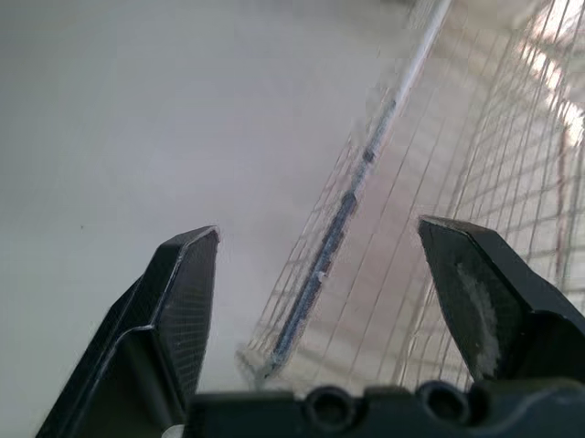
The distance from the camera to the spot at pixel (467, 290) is 8 cm.
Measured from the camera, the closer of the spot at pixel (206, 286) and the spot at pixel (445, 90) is the spot at pixel (206, 286).
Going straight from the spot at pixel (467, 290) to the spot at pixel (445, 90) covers 21 cm.
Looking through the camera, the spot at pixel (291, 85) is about 22 cm away.
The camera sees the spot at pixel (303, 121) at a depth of 22 cm.
